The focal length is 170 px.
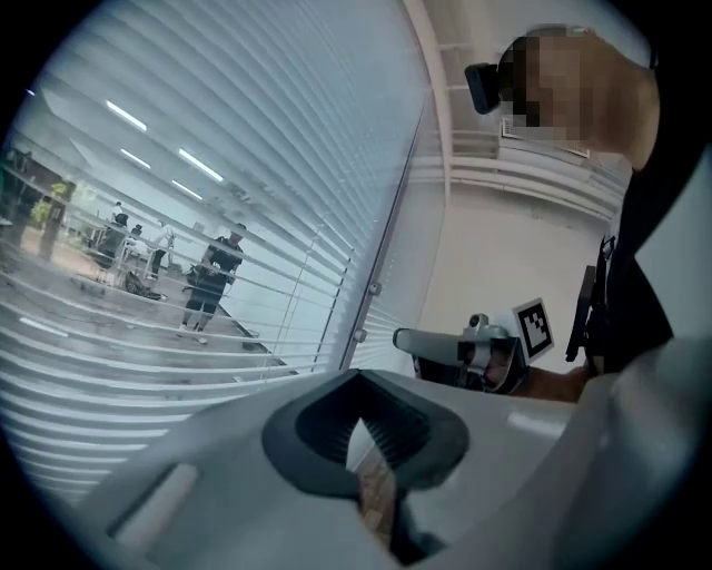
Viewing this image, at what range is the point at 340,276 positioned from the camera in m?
0.324

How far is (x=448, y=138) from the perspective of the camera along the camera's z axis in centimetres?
123.1

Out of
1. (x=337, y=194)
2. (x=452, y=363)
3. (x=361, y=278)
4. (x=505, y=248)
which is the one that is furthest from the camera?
(x=505, y=248)

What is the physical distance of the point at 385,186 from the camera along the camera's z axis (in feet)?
1.275

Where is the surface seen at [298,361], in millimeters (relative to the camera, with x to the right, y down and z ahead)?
(-106, 136, 273)

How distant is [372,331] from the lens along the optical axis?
0.491m

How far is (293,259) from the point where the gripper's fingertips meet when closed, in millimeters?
176

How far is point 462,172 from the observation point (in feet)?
4.733

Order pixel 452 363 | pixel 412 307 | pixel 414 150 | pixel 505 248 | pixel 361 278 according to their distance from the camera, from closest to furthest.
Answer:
pixel 452 363
pixel 361 278
pixel 414 150
pixel 412 307
pixel 505 248

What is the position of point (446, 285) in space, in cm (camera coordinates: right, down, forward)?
(77.9, 1.1, 138.4)

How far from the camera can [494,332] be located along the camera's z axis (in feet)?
0.512

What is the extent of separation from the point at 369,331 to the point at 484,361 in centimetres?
34.9

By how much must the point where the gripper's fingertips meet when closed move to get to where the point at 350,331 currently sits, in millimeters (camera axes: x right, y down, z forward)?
(-25, 57, 275)

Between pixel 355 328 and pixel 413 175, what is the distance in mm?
570

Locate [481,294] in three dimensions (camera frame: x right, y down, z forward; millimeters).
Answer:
(1076, 89, 1283)

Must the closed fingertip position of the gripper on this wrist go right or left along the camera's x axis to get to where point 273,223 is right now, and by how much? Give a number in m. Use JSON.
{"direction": "left", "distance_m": 0.111}

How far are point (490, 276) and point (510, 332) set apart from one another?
1548mm

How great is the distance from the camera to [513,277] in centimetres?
123.1

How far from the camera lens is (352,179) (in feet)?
0.928

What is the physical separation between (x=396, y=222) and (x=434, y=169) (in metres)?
0.719

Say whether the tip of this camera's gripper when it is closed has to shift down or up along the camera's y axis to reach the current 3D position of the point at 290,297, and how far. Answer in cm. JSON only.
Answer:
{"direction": "up", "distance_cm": 3.4}

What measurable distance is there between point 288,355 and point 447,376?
23.6 cm

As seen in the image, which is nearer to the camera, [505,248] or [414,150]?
[414,150]

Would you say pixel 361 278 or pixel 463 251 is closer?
pixel 361 278

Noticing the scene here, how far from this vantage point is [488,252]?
4.455 ft

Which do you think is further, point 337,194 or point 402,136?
point 402,136

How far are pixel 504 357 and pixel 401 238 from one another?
468mm
